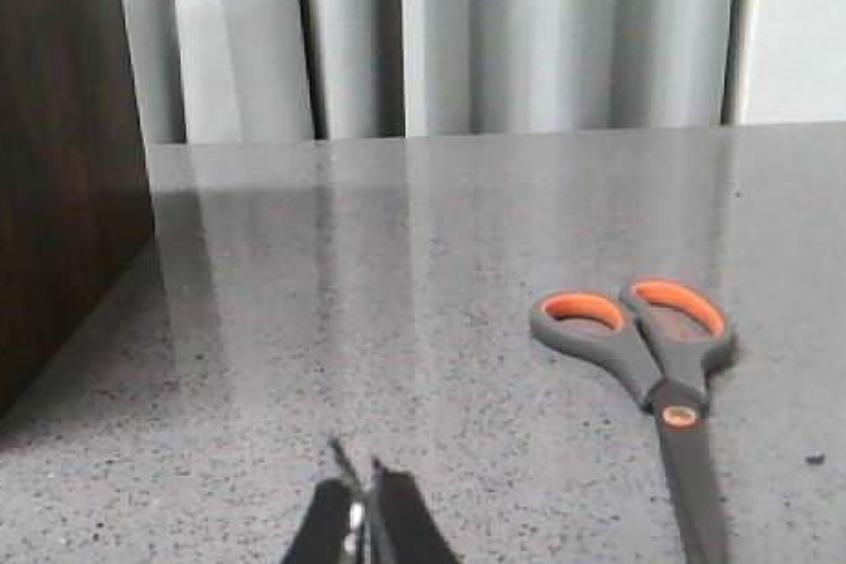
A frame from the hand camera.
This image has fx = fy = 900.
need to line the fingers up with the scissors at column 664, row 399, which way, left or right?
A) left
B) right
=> B
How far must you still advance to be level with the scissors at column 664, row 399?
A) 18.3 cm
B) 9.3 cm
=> A
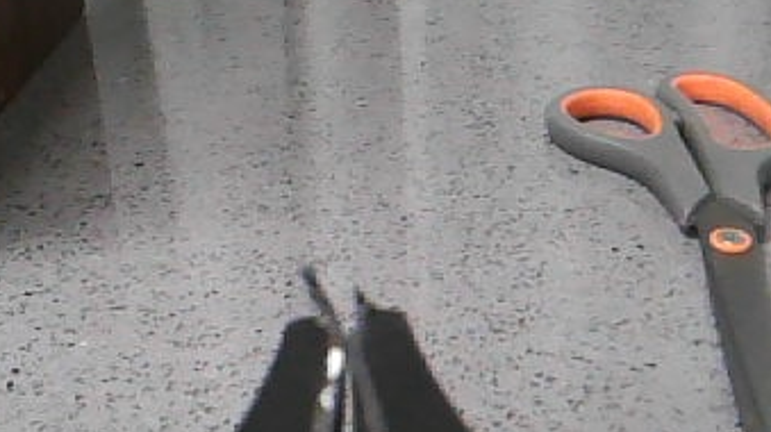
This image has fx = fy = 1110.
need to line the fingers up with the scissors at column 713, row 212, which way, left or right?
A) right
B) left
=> A
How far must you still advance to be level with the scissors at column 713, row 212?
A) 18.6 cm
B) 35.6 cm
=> A
